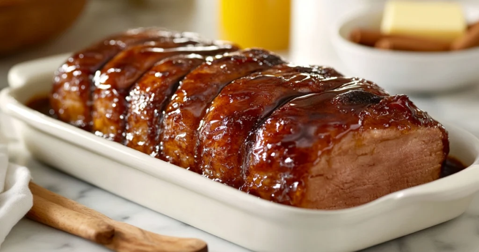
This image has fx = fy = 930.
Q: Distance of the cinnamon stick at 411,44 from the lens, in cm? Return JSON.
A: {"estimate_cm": 76.6}
